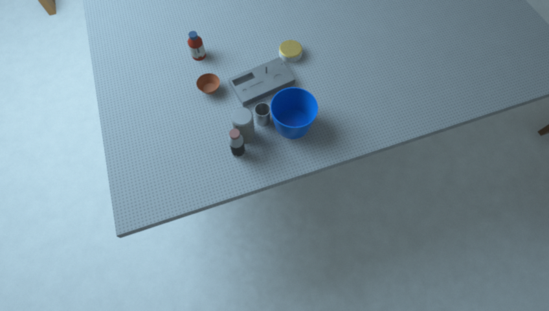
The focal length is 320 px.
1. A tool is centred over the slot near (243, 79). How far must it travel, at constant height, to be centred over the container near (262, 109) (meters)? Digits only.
0.166
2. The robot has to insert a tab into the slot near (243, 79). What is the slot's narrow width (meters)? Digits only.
0.028
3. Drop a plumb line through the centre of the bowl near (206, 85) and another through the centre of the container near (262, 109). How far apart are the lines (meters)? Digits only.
0.228
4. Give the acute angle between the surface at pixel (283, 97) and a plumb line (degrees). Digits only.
8
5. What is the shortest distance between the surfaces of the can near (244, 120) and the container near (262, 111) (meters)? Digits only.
0.023
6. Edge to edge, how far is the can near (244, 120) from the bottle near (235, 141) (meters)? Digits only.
0.010
